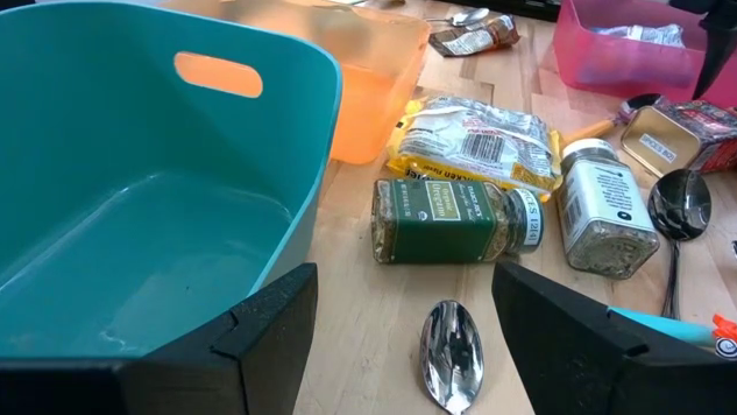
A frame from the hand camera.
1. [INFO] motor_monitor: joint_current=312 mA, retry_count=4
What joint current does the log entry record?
The log entry records a joint current of 312 mA.
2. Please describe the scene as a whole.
A light wooden tabletop holds an assortment of kitchen items, including jars, spoons, a tin and a packet. A large teal bin occupies the left side, with an orange bin behind it and a pink bin at the upper right. The dark jaws of a gripper extend into view from the lower edge.
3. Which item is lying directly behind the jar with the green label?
A yellow and silver packet.
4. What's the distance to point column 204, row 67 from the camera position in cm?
From the lens, point column 204, row 67 is about 24.8 centimeters away.
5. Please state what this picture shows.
The picture shows a gripper above a wooden surface on which plastic bins, jars, spoons and food packets are placed.
